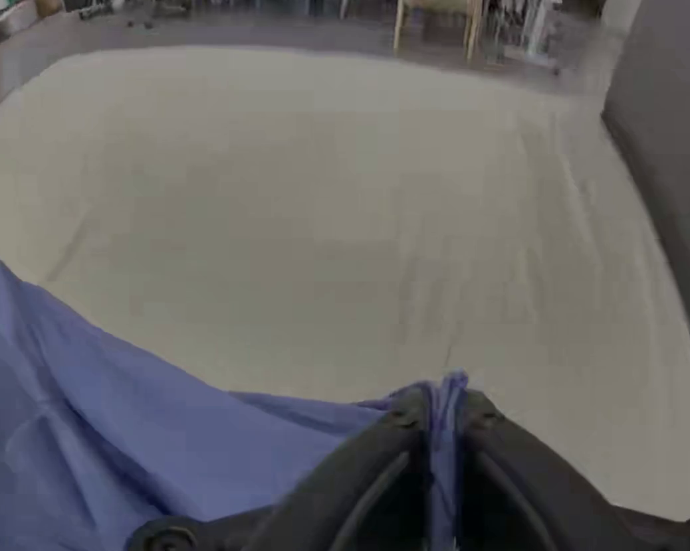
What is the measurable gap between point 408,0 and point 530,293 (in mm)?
2386

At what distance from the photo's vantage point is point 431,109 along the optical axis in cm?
87.5

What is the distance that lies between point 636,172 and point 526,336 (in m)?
0.503

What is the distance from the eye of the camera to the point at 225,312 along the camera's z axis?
1.630 feet

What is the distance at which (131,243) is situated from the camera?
568 mm

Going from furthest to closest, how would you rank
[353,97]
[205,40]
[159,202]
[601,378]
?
1. [205,40]
2. [353,97]
3. [159,202]
4. [601,378]

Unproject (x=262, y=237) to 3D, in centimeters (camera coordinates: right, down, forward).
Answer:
(-12.8, -5.5, 58.0)

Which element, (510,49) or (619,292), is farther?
(510,49)

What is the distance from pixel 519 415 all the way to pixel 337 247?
34.3cm

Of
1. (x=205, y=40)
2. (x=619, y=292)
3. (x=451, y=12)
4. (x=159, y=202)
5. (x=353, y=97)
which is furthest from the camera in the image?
(x=205, y=40)

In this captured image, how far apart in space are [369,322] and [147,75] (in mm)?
1099

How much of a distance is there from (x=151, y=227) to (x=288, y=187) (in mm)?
247

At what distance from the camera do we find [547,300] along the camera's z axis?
1.657 ft

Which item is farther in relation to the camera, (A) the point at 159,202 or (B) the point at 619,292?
(A) the point at 159,202

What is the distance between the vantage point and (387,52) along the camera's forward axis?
2598 mm

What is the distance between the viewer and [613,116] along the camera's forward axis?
735 mm

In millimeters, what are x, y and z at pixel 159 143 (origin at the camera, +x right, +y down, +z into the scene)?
(-419, -271, 749)

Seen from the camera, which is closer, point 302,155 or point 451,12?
point 302,155

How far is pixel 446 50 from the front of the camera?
2.781 m

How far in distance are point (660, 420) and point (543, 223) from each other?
15.59 inches

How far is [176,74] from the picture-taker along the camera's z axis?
1.006 metres

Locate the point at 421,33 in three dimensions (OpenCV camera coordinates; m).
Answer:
(0.541, -1.997, 2.655)

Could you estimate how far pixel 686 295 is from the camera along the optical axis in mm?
424
